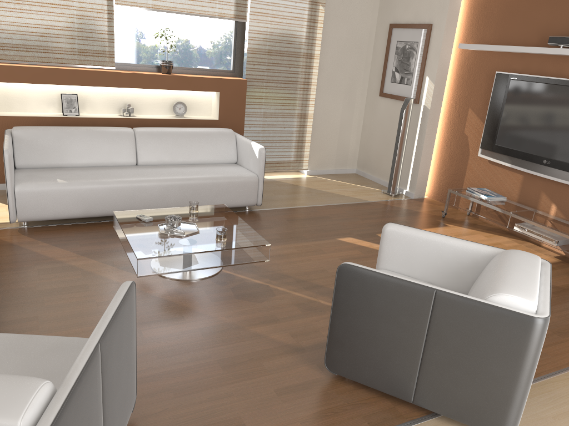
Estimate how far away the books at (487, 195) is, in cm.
503.2
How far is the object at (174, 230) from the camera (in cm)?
344.3
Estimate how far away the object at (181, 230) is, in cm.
351.1
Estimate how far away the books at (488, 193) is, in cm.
502.5
